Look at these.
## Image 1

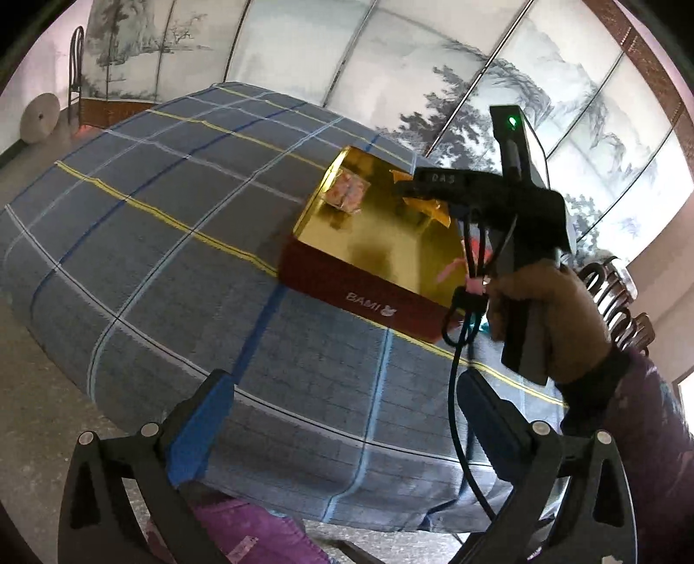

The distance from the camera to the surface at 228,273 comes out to 20.9 cm.
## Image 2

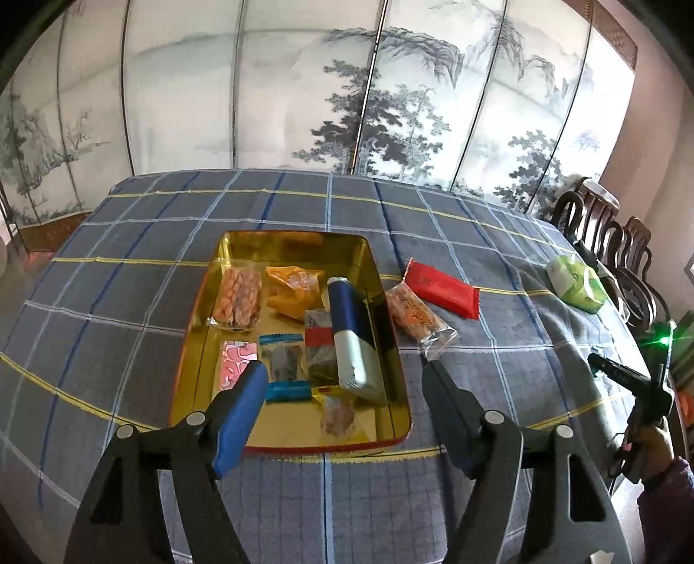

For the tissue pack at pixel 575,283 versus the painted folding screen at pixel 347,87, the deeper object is the painted folding screen.
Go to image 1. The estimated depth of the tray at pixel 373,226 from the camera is 32.7 cm.
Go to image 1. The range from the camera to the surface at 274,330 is 19.7 cm.
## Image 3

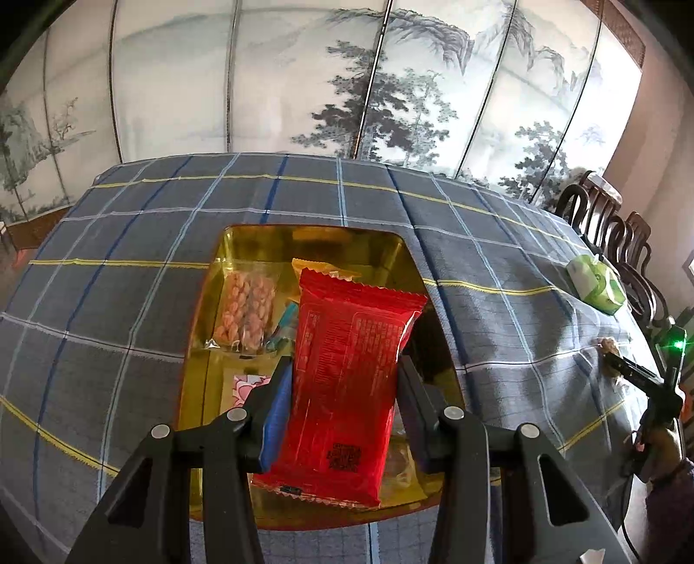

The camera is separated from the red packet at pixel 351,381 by 10.2 cm.
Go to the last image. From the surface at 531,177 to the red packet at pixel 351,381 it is 143.5 cm.
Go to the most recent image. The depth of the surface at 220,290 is 20.9 cm.
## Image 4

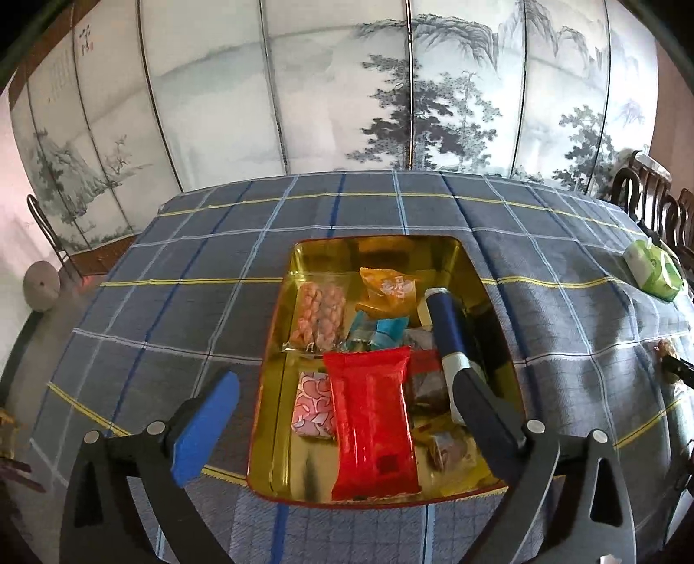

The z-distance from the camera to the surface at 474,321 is 22.1 cm.
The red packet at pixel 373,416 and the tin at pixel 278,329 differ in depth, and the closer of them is the red packet.
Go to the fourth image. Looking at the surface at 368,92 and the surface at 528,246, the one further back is the surface at 368,92.
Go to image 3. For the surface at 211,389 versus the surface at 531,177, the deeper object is the surface at 531,177.
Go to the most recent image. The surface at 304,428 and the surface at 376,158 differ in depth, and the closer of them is the surface at 304,428.
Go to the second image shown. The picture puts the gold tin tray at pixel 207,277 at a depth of 23.5 cm.
